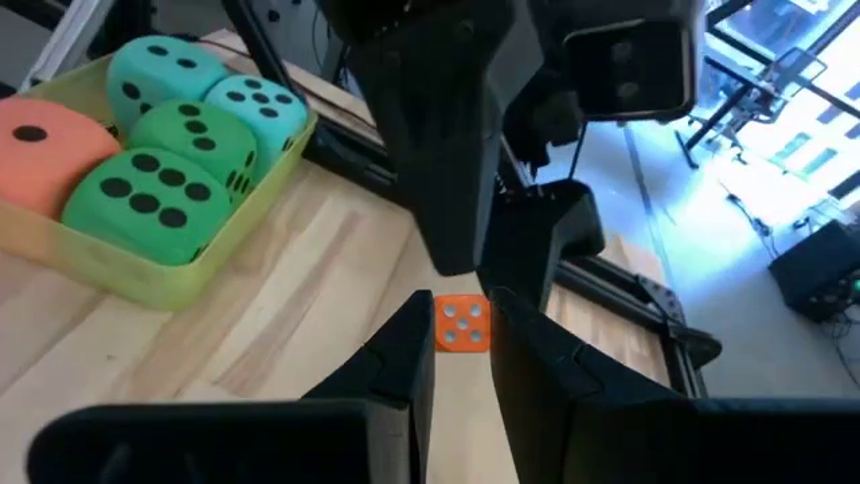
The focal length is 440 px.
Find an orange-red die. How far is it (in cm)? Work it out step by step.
Pixel: (461, 308)
Edge pixels: (462, 295), (462, 351)
Size in pixels = 351 - 295 = 56 px
Physical size: about 1.4 cm
Distance = focal length * physical size / size in pixels = 440 * 1.4 / 56 = 11.0 cm
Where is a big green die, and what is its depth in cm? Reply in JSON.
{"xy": [148, 203], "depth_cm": 28.3}
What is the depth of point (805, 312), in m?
2.70
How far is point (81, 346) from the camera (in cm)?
28.9
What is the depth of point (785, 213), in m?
3.61
